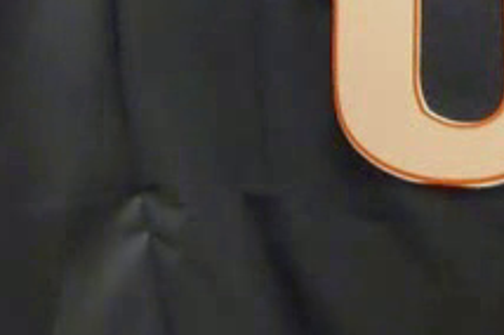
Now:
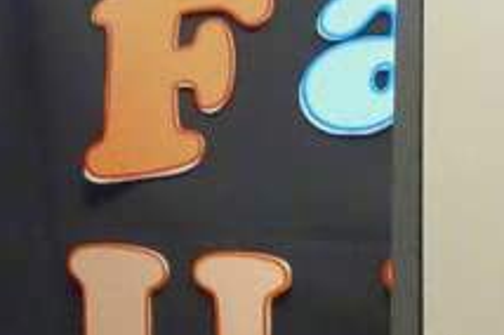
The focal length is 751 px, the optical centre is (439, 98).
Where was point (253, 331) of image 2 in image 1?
out of view
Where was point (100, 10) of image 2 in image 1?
out of view
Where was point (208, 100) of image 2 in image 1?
out of view
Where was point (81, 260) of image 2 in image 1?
out of view
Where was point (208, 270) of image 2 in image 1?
out of view
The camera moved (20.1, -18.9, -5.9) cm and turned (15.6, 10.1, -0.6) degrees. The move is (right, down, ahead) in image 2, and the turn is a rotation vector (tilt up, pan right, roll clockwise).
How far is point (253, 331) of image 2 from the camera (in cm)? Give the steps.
Same point in image 1: out of view, so can't triangulate
Estimated depth ≈ 82.3 cm
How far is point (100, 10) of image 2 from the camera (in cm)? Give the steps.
Same point in image 1: out of view, so can't triangulate
Estimated depth ≈ 100.8 cm
